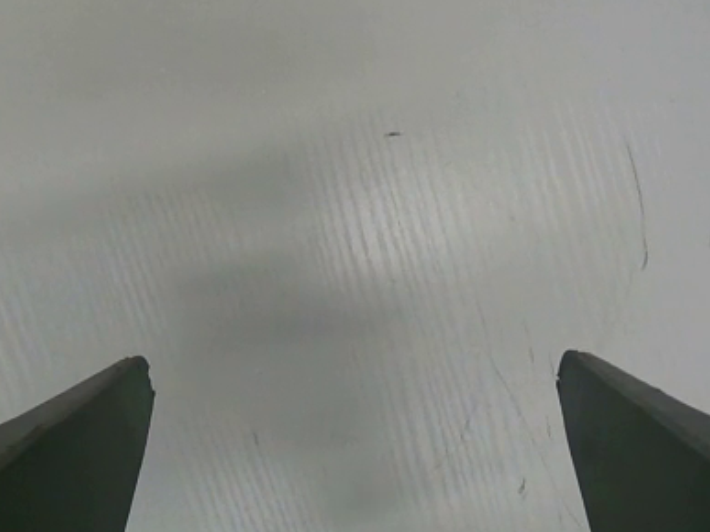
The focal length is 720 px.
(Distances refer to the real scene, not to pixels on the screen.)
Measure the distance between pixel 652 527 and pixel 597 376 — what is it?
3.1 centimetres

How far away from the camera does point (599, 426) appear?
4.97 inches

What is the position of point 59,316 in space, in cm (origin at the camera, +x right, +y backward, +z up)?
(-10.3, -24.9, -1.8)

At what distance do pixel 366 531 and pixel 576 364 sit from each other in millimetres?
150

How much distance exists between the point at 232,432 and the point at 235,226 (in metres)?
0.074

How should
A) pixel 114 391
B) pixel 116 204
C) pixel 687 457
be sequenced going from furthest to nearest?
pixel 116 204
pixel 114 391
pixel 687 457

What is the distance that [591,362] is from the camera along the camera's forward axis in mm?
136

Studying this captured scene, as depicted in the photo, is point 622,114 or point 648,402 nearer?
point 648,402

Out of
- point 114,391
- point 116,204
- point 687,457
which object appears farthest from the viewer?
point 116,204

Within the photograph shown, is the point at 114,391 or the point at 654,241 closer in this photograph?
the point at 114,391

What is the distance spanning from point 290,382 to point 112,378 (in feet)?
0.431

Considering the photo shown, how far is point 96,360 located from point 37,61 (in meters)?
0.105

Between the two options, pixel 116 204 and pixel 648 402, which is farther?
pixel 116 204

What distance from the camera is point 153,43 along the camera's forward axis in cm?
25.0

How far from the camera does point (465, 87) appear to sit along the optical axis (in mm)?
261

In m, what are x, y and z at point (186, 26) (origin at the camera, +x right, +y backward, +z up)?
(-0.058, -0.251, 0.083)

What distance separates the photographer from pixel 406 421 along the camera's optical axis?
0.262 meters

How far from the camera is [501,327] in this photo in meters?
0.265

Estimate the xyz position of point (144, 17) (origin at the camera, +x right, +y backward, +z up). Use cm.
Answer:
(-7.3, -24.9, 8.6)

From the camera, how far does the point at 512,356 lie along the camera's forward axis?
0.266 meters

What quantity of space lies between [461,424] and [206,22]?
0.171 meters

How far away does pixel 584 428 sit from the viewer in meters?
0.134

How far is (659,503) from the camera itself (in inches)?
3.97
